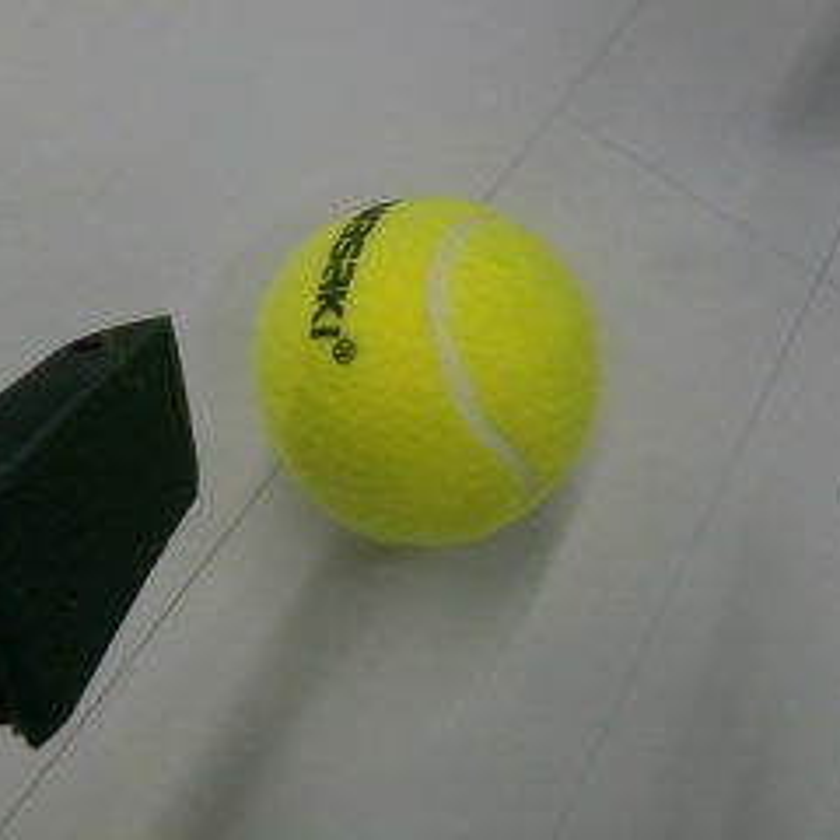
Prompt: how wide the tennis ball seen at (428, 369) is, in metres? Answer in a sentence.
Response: The real-world width of the tennis ball seen at (428, 369) is close to 0.061 meters.

